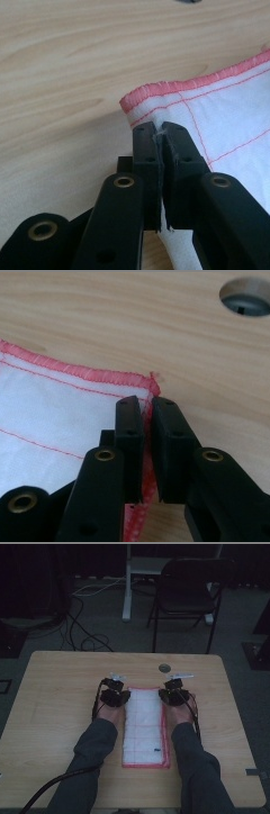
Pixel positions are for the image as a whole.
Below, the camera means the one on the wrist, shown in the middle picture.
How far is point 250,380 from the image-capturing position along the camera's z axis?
0.552ft

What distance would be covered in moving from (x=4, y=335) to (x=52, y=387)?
12.4 cm

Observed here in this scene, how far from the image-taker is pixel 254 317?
0.638 ft

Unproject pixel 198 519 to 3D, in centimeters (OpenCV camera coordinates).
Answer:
(1.8, 3.1, 6.9)

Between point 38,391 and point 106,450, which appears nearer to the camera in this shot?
point 106,450

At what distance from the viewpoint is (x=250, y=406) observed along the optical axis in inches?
6.27

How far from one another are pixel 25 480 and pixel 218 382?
132 mm

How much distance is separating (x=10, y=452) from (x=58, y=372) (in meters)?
0.044

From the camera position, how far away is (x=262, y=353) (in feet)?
0.584

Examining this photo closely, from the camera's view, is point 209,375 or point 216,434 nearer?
point 216,434

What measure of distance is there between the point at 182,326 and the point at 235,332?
0.039m

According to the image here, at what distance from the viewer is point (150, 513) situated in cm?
13.3

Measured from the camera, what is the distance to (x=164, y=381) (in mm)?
172

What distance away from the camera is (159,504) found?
5.29 inches

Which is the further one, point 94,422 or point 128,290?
point 128,290

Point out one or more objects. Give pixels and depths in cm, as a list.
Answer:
- cloth [22, 418]: 11.4 cm

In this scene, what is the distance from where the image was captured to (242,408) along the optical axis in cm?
15.9

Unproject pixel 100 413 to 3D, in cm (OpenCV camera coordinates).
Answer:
(-1.5, 0.3, 10.5)
